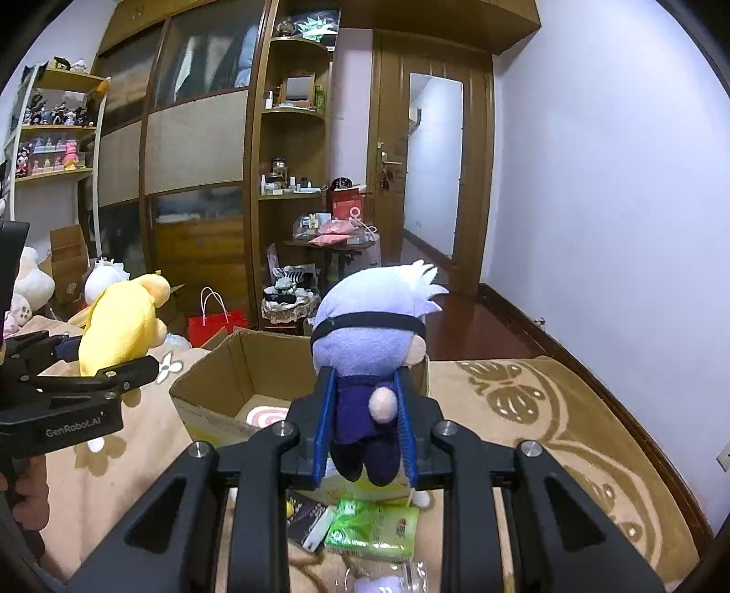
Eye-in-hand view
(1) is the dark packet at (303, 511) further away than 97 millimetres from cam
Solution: yes
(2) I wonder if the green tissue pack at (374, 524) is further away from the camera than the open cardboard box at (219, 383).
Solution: no
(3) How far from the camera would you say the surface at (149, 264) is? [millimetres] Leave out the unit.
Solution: 1273
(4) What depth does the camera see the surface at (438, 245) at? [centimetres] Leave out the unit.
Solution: 200.8
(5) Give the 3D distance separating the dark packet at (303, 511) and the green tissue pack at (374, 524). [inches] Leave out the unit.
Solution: 2.4
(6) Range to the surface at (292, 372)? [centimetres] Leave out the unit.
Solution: 34.7
